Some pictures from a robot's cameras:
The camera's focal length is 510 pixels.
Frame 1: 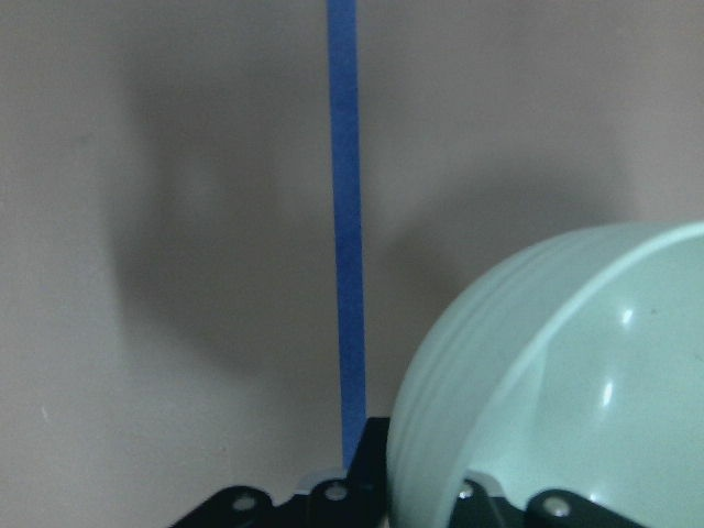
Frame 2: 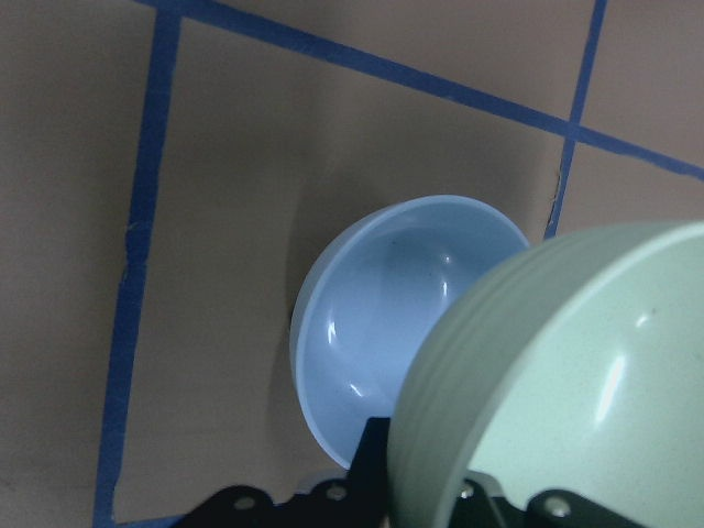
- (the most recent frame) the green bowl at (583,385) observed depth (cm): 15.9
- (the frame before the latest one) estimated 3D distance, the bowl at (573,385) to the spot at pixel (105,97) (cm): 17.3
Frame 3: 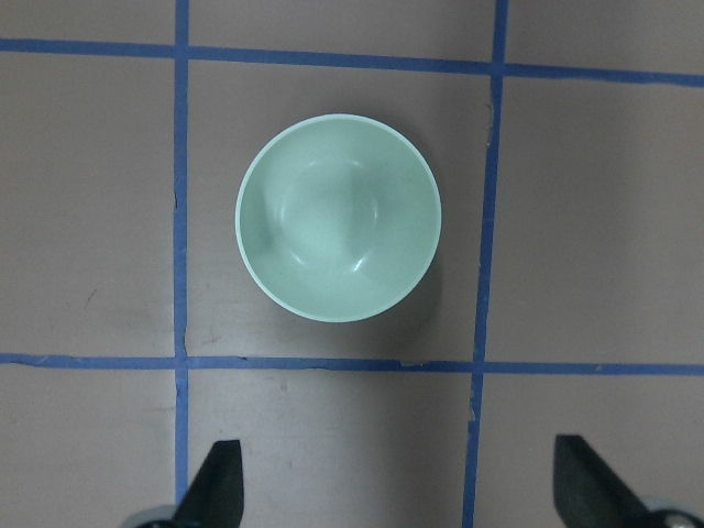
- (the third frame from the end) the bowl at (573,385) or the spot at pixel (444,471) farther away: bowl at (573,385)
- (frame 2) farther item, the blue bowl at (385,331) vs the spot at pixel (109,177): blue bowl at (385,331)
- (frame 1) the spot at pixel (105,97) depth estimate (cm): 16.0
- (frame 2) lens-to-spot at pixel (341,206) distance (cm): 26.0
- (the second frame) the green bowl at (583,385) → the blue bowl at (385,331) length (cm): 13.0
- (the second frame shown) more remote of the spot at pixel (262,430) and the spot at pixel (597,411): spot at pixel (262,430)
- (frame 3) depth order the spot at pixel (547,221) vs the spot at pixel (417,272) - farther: spot at pixel (547,221)
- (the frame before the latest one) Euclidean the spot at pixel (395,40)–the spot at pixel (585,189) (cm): 16.7
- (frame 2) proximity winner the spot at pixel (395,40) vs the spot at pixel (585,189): spot at pixel (395,40)
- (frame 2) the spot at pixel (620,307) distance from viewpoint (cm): 15.1
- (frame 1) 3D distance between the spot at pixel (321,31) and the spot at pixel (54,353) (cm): 14.1
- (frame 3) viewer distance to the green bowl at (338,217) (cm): 39.4
